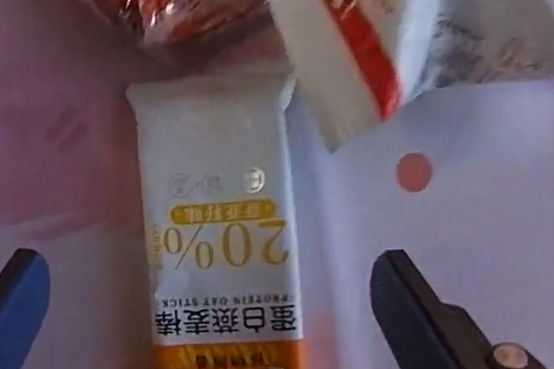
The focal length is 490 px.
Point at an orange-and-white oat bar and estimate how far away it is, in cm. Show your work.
Pixel: (221, 268)
Endpoints: (150, 271), (296, 258)
Apparent span = √((296 − 150)² + (271 − 258)²) = 147 px
Real span ≈ 4.1 cm
Distance = focal length × real span ÷ apparent span = 490 × 4.1 ÷ 147 = 13.7 cm
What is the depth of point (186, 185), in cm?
13.6
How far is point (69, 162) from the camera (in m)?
0.160
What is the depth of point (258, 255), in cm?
12.9
